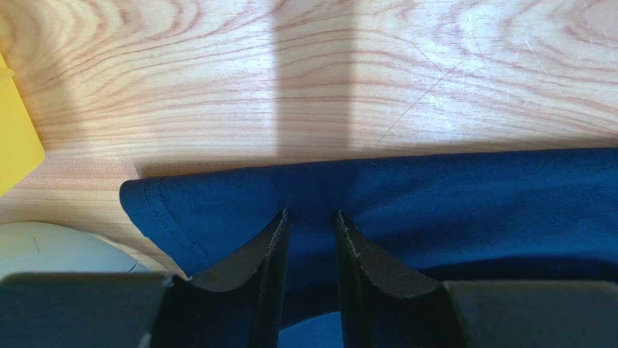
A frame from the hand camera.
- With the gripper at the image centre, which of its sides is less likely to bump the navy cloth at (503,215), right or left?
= left
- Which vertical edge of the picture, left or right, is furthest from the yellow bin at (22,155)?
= right
